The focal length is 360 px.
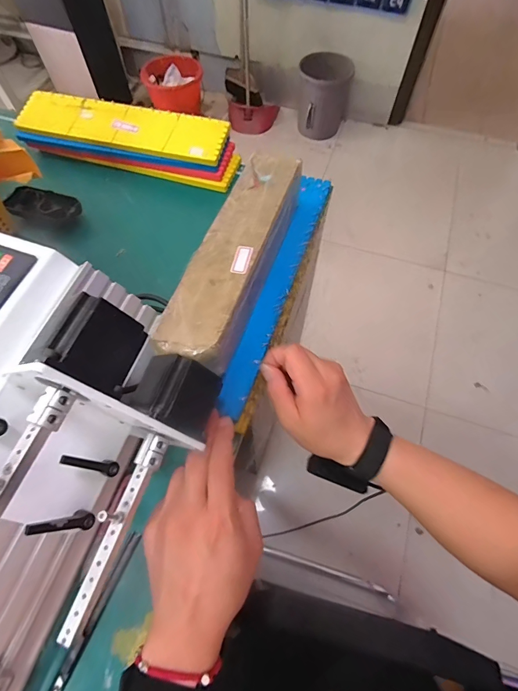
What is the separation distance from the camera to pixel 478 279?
1389 millimetres

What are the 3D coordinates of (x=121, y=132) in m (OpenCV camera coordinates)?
(-0.227, -0.351, 0.591)

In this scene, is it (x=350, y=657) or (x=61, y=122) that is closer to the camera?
(x=350, y=657)

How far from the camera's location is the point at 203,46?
2.152 metres

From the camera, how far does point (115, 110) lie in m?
0.610

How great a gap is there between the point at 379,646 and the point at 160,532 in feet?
1.182

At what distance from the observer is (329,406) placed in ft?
1.088

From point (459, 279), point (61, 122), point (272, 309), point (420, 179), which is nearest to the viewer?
point (272, 309)

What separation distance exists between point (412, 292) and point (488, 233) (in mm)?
413

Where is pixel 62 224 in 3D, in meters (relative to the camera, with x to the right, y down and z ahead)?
(-0.304, -0.187, 0.556)

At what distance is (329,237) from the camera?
1.509m

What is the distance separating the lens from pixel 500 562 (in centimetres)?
34.6

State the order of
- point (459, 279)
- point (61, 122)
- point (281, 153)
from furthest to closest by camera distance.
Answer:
point (281, 153) > point (459, 279) > point (61, 122)

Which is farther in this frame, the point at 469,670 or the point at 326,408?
the point at 469,670

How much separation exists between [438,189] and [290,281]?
4.891 ft

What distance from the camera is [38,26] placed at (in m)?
1.876

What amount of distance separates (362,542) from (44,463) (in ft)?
3.362

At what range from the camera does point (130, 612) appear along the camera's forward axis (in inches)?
13.53

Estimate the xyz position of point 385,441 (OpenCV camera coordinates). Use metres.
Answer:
(0.135, 0.102, 0.384)

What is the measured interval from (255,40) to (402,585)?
2440 millimetres

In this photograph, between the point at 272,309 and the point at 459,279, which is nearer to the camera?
the point at 272,309

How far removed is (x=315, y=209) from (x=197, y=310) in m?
0.244

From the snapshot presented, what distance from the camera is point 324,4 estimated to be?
1722 millimetres
